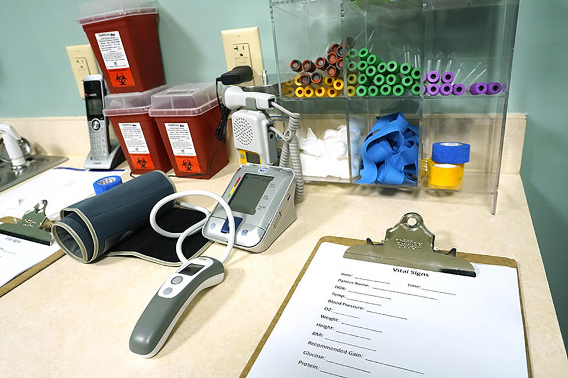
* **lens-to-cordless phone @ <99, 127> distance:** 97.2 cm
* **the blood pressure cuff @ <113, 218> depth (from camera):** 65.4 cm
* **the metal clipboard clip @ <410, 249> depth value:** 58.0 cm
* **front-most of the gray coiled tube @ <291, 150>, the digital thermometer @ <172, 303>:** the digital thermometer
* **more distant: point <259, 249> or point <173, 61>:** point <173, 61>
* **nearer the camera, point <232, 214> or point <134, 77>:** point <232, 214>
